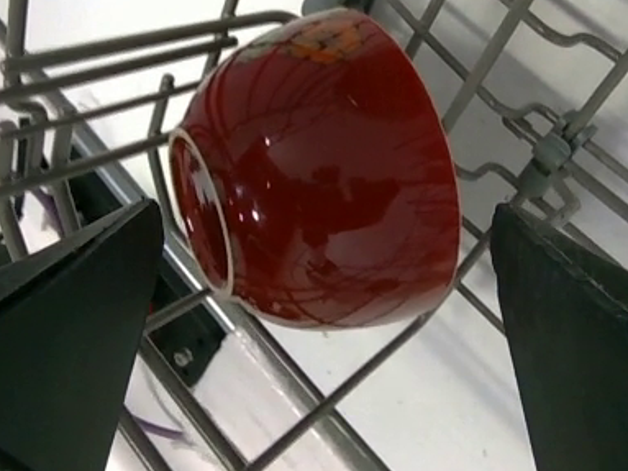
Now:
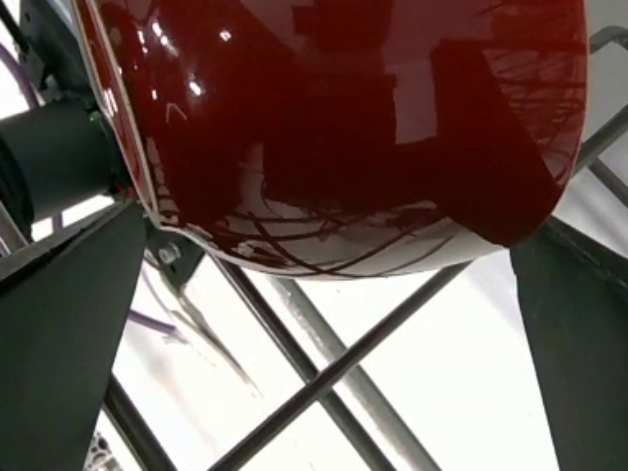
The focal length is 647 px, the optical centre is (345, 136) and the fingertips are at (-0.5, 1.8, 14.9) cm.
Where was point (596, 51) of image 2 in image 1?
[479, 178]
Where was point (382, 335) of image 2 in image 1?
[359, 380]
